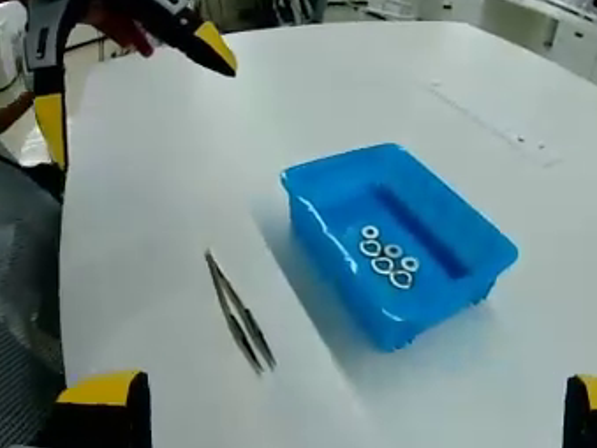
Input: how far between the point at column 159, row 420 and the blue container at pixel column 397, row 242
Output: about 238 millimetres
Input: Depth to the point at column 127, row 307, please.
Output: about 272 millimetres
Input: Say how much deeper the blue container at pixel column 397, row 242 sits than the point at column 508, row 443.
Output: about 135 millimetres
